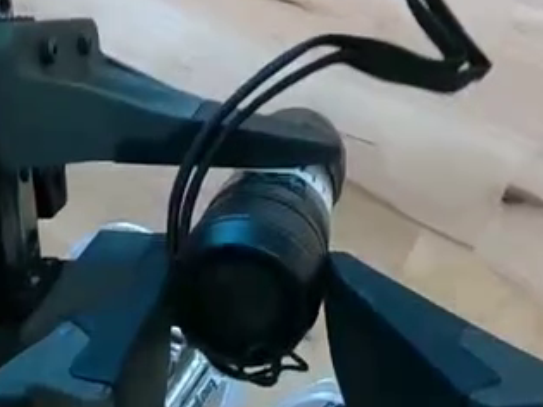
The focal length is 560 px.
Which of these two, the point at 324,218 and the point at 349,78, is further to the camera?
the point at 349,78

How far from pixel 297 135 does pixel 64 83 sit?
0.054 m

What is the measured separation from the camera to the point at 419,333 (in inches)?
2.97

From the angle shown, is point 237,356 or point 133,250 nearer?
point 237,356

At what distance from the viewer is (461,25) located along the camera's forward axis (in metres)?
0.233

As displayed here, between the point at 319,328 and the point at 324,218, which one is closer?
the point at 324,218

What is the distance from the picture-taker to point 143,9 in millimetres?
279

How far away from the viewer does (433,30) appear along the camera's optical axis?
23.1 cm

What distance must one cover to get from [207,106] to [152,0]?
17.2 centimetres

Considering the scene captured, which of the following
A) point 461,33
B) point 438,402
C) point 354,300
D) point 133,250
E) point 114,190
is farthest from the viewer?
point 114,190

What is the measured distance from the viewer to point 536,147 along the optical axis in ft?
0.735

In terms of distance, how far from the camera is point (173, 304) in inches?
3.79

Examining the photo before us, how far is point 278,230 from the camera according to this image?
0.098 meters

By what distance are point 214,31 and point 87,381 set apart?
0.756 feet

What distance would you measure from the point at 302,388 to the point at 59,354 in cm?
19.5

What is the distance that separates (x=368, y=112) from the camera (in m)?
0.243

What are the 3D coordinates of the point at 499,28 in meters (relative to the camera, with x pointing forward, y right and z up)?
(0.229, 0.088, 0.069)

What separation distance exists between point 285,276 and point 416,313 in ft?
0.071

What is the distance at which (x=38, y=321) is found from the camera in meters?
0.127

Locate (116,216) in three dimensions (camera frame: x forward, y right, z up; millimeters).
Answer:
(279, -79, -7)

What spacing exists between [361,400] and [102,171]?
0.727ft

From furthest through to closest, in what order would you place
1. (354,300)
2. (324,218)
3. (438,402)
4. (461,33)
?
(461,33)
(324,218)
(354,300)
(438,402)

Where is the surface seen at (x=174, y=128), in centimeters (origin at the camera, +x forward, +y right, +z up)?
(12.2, -2.1, 1.6)
